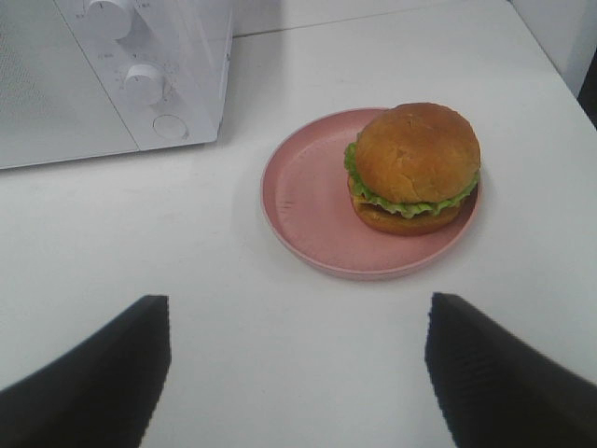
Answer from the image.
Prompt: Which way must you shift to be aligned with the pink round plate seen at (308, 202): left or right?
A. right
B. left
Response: A

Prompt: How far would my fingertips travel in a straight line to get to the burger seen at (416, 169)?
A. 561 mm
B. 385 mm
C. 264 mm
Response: C

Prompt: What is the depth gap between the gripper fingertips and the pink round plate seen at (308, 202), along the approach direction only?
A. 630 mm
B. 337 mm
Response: B

